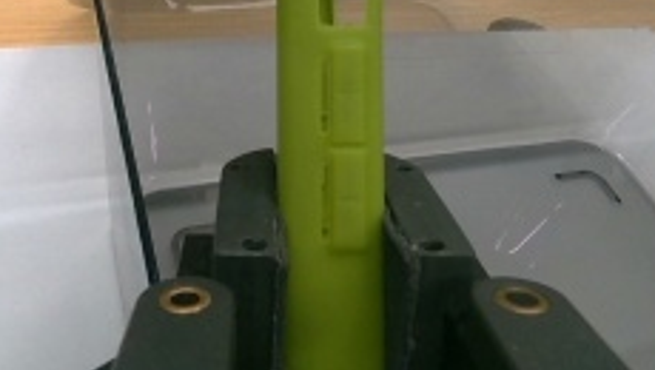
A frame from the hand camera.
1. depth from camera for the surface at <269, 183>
Approximately 0.103 metres.
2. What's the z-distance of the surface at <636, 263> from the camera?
I'd estimate 0.256 metres.
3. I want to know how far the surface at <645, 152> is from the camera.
Close to 0.303 metres.
